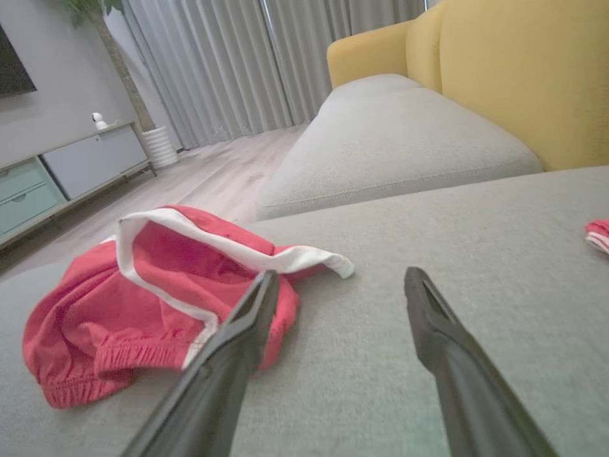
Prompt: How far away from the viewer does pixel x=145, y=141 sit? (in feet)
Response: 9.8 feet.

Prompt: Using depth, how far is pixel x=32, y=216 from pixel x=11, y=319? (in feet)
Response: 6.7 feet.

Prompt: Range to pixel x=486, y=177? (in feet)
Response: 1.7 feet.

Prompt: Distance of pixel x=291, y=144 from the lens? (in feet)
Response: 9.1 feet.

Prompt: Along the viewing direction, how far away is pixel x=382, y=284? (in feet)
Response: 0.8 feet.

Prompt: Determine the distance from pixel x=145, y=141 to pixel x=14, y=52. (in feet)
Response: 3.2 feet.

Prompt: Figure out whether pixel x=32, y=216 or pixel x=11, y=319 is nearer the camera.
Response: Pixel x=11, y=319.

